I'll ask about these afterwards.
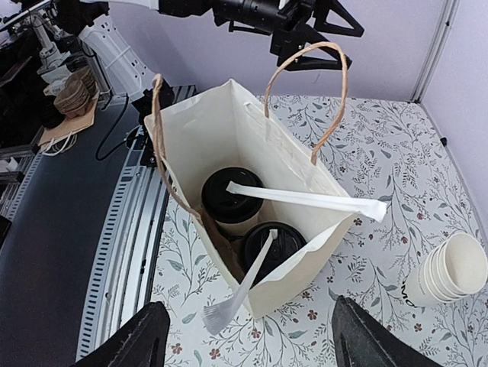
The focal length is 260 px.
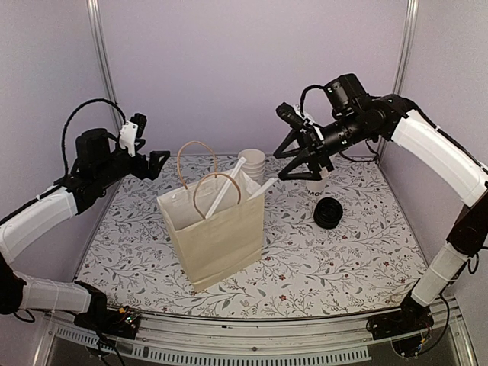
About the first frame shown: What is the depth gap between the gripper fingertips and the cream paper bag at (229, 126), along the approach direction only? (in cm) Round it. About 27 cm along the axis.
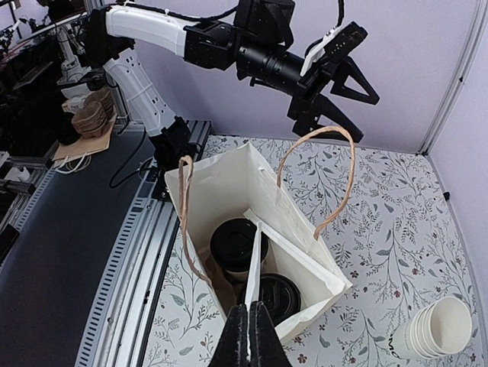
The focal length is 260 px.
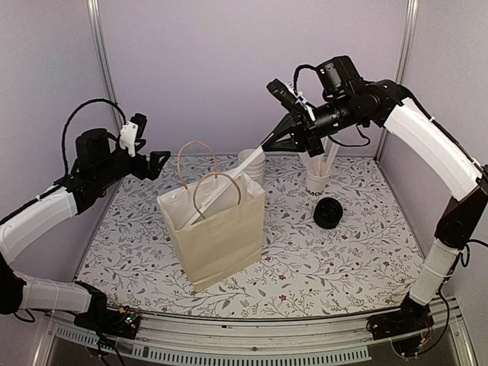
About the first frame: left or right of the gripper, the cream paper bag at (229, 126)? Left, I think.
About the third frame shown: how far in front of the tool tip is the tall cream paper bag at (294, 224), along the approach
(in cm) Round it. Estimated 18 cm.
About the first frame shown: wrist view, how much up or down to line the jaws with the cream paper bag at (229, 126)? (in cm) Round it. Approximately 1 cm up.
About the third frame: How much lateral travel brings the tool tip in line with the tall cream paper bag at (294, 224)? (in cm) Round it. Around 5 cm right.
